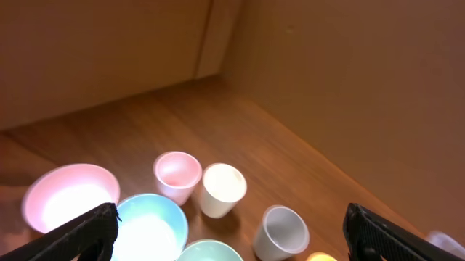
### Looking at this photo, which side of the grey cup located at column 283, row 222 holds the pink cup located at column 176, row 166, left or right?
Left

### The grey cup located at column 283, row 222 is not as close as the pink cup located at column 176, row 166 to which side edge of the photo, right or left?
Left

